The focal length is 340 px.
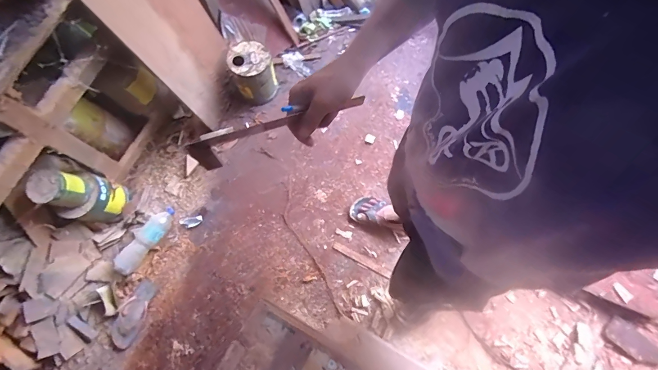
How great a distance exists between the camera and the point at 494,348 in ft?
3.946

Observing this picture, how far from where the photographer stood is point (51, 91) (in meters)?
0.932

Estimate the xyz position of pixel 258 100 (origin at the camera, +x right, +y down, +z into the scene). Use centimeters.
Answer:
(-29.6, -35.3, 141.2)

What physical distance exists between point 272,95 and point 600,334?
1544 millimetres

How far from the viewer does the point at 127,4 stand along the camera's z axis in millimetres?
894

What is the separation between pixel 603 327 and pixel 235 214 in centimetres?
141.9

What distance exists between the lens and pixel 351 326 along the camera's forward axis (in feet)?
3.977

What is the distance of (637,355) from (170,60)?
1.901m

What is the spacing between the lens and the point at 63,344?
1.218m

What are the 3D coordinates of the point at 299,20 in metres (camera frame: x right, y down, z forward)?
(-0.134, -0.749, 1.535)

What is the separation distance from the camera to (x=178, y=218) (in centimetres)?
133.1

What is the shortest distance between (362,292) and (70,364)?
3.568 ft

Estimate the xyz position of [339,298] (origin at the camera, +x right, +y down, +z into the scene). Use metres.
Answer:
(0.039, 0.420, 1.255)

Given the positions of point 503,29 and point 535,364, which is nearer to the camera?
point 503,29

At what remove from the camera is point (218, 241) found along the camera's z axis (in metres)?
1.311

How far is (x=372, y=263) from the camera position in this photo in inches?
50.86

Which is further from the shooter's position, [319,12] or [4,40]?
[319,12]

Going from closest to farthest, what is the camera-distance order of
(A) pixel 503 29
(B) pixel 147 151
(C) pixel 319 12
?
(A) pixel 503 29
(B) pixel 147 151
(C) pixel 319 12

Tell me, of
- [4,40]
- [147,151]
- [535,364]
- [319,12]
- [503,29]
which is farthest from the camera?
[319,12]

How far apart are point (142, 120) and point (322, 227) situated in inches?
33.05

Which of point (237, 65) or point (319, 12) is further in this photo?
point (319, 12)

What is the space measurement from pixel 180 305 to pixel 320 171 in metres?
0.733

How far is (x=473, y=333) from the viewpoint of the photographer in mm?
1221
